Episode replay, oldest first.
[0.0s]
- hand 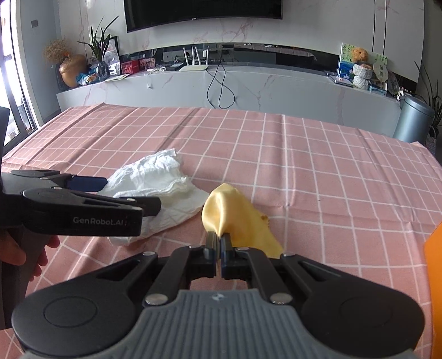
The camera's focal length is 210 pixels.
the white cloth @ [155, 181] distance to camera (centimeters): 21.4
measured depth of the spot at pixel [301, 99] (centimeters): 119.8
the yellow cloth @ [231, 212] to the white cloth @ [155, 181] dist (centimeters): 10.0
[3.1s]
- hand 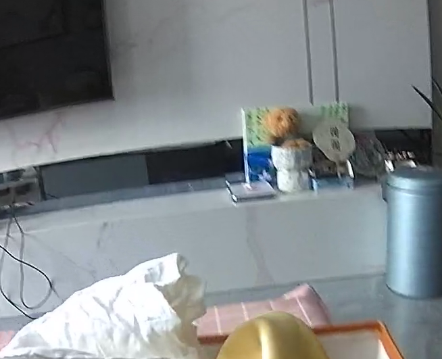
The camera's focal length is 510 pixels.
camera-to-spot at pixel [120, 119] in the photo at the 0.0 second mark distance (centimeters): 42.4
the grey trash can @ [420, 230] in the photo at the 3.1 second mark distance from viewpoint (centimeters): 143.8
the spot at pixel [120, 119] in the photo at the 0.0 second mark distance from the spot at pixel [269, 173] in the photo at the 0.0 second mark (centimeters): 35.3
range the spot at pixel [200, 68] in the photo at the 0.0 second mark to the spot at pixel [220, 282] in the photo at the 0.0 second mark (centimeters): 140.7
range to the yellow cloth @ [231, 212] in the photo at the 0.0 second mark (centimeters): 15.3
